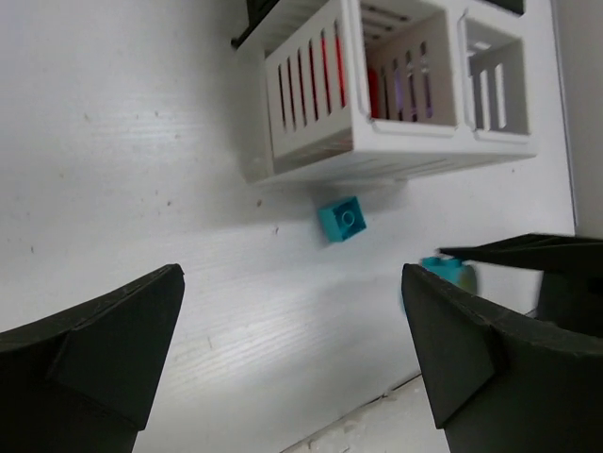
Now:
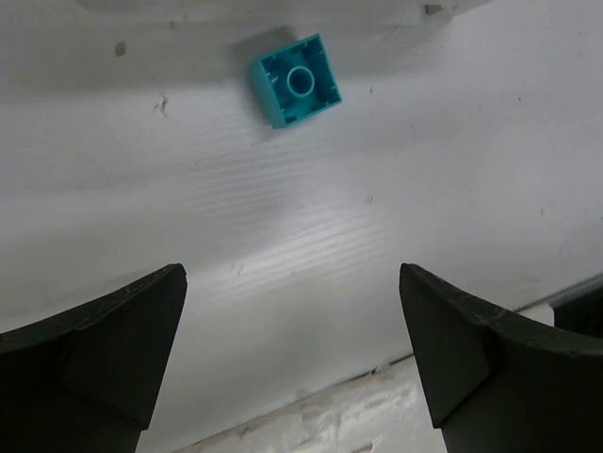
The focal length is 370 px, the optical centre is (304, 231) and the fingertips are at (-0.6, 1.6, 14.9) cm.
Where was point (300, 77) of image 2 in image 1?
[347, 216]
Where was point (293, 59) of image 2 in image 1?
[344, 208]
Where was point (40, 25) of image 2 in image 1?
[225, 193]
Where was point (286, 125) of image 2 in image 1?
[342, 240]
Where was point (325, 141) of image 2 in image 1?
[353, 247]
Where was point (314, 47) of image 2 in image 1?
[354, 202]
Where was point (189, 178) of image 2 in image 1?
[286, 270]
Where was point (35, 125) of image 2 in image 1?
[216, 243]
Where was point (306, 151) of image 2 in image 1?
[344, 253]
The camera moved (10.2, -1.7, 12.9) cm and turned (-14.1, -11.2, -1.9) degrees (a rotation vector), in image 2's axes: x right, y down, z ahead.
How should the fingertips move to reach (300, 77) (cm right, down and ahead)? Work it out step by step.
In image 1: (347, 216)
Lens distortion: small
With the camera's turn undone = (347, 216) rotated by (14.1, 11.2, 1.9) degrees = (429, 122)
Shift in x = 429 − 300 = 129 px
Pixels from centre = 429 − 304 = 125 px
Depth = (focal length × move right − pixels from centre × move ahead) / shift = (370 × 10.2 − 125 × 12.9) / 129 = (3774 − 1612.5) / 129 = 2161.5 / 129 = 16.8 cm
Right of the camera = (x − centre x) × depth / focal length = (300 − 304) × 16.8 / 370 = -0.2 cm
Down from the camera = (y − centre y) × depth / focal length = (77 − 231) × 16.8 / 370 = -7.0 cm
Offset = (right, down, depth) − fingertips = (-0.2, -7.0, 16.8) − (-0.6, 1.6, 14.9) = (0.4, -8.6, 1.9) cm
Between the fingers? no
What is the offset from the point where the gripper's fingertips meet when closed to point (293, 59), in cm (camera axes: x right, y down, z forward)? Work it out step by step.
In image 1: (344, 208)
Lens distortion: small
With the camera's turn undone = (344, 208) rotated by (14.1, 11.2, 1.9) degrees = (426, 113)
Shift in x = 426 − 293 = 133 px
Pixels from centre = 426 − 304 = 122 px
Depth = (focal length × move right − pixels from centre × move ahead) / shift = (370 × 10.2 − 122 × 12.9) / 133 = (3774 − 1573.8) / 133 = 2200.2 / 133 = 16.5 cm
Right of the camera = (x − centre x) × depth / focal length = (293 − 304) × 16.5 / 370 = -0.5 cm
Down from the camera = (y − centre y) × depth / focal length = (59 − 231) × 16.5 / 370 = -7.7 cm
Offset = (right, down, depth) − fingertips = (-0.5, -7.7, 16.5) − (-0.6, 1.6, 14.9) = (0.1, -9.3, 1.6) cm
Between the fingers? no
